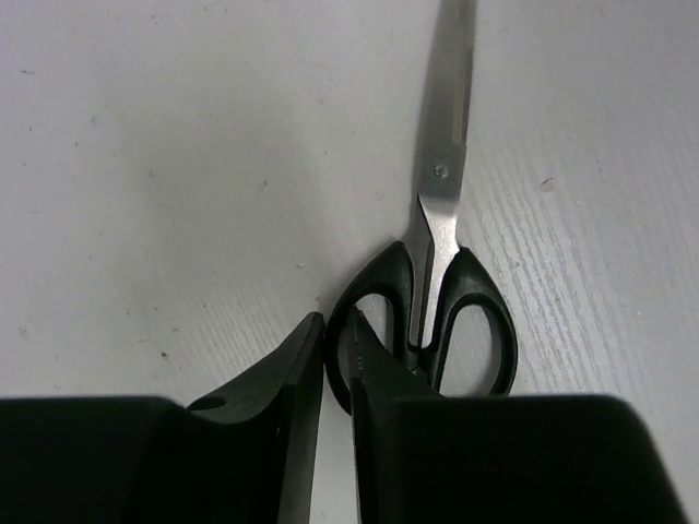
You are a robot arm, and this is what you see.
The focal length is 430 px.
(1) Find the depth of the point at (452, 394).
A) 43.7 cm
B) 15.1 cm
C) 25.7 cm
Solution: B)
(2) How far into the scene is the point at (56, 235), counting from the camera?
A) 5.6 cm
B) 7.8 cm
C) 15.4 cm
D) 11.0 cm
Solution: C)
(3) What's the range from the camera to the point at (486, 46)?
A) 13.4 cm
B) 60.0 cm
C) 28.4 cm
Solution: A)
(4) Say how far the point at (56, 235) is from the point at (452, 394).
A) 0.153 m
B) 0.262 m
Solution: A)
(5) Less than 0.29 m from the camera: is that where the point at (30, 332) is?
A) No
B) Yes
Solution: B)
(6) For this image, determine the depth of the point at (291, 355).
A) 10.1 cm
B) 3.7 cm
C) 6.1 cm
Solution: A)
